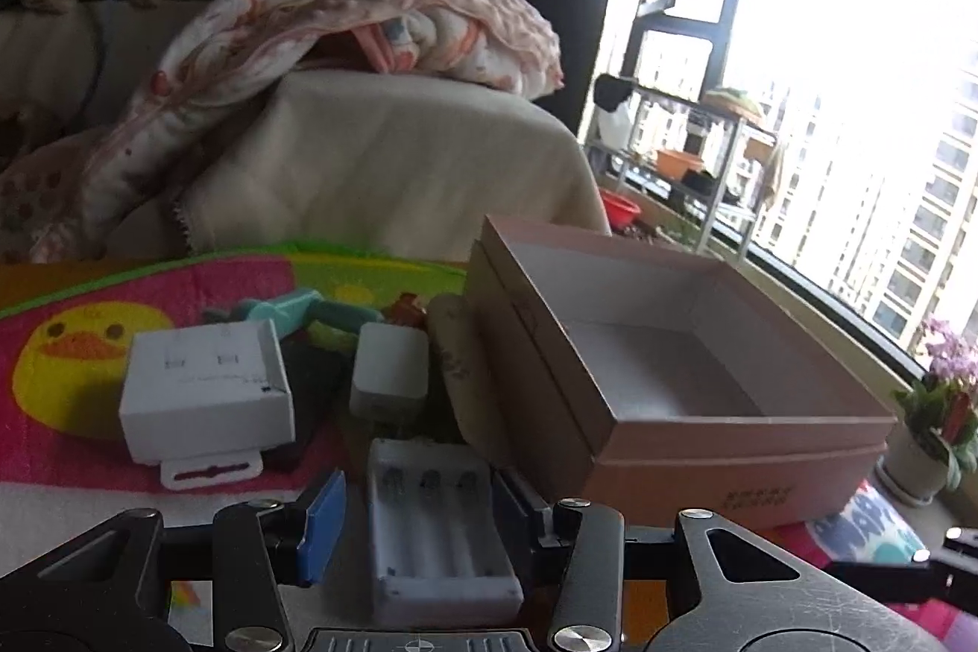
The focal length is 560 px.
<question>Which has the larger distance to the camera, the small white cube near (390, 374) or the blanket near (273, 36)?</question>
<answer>the blanket</answer>
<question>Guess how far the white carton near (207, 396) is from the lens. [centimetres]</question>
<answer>20.0 centimetres</answer>
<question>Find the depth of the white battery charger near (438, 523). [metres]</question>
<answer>0.193 metres</answer>
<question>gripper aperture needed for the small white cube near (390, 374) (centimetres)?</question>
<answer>3.5 centimetres</answer>
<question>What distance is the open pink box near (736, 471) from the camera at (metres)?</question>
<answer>0.196 metres</answer>
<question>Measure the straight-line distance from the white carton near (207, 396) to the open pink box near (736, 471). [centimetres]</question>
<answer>21.1 centimetres</answer>
